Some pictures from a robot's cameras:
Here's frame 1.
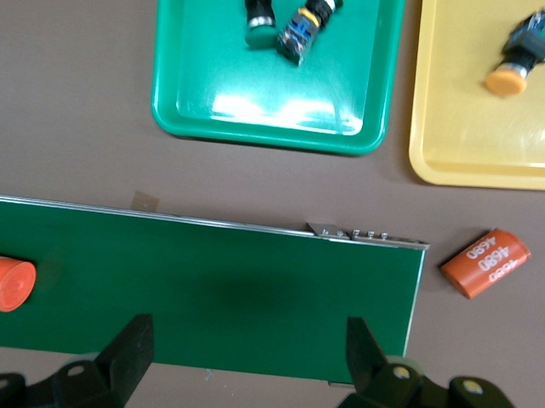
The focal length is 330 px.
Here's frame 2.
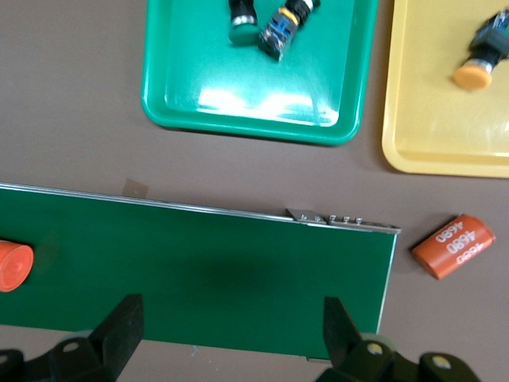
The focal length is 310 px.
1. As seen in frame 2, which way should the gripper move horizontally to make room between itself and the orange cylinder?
left
